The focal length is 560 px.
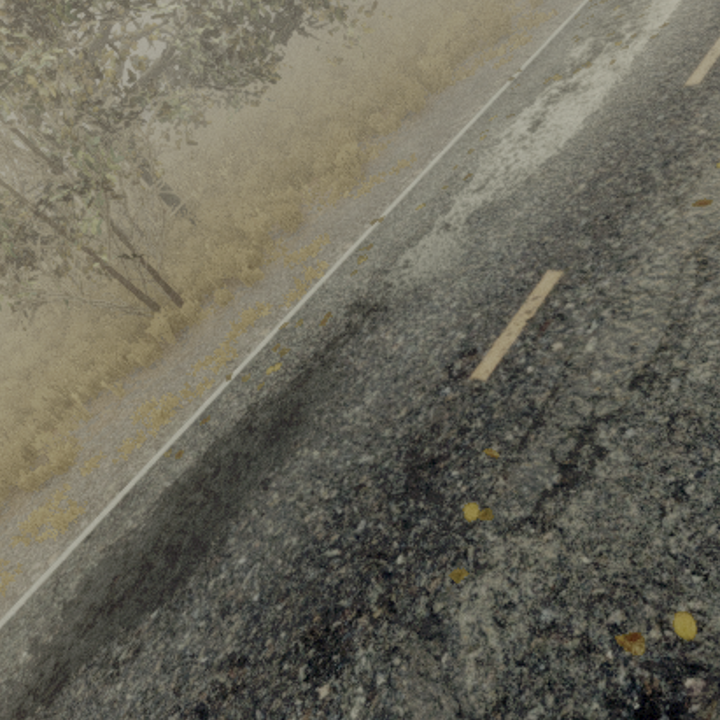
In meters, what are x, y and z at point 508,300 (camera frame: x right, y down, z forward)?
(1.48, -0.56, 5.68)

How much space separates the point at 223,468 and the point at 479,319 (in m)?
3.08

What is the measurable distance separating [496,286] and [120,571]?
15.8 feet

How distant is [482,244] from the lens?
6727mm

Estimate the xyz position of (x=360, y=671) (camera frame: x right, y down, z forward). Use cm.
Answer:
(0, 205, 346)

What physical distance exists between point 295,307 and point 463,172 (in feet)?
10.4

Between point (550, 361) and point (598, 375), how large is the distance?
1.47 ft

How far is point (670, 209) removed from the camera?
5.58m

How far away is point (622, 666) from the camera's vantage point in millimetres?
2862

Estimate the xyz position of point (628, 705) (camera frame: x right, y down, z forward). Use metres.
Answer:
(1.39, 1.80, 2.72)

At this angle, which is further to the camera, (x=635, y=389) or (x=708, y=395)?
(x=635, y=389)

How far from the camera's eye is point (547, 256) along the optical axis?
5.92 metres

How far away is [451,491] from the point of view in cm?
423

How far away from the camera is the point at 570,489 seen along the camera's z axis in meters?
3.79

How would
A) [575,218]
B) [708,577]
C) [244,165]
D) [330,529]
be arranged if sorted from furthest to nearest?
[244,165], [575,218], [330,529], [708,577]

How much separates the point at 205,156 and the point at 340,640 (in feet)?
53.6

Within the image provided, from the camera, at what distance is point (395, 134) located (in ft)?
39.7

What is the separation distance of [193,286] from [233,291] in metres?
0.80

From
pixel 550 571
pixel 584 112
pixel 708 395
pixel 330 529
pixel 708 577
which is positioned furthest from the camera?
pixel 584 112

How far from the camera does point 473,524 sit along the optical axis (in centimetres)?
392

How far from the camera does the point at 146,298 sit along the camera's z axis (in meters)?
9.86

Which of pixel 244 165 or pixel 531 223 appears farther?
pixel 244 165

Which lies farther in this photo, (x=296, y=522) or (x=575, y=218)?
(x=575, y=218)
